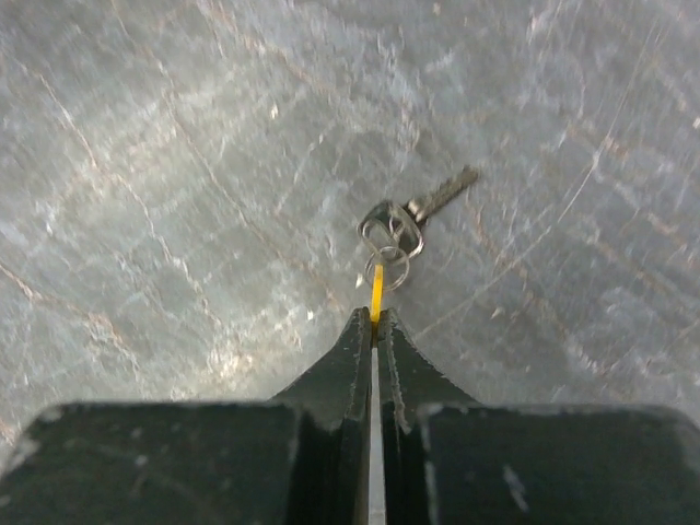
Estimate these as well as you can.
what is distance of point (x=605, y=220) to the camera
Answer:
18.6 cm
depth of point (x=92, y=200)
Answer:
18.8 cm
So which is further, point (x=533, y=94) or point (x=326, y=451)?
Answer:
point (x=533, y=94)
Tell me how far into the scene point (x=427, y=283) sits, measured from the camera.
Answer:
18.9 cm
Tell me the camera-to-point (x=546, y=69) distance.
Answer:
18.0 cm
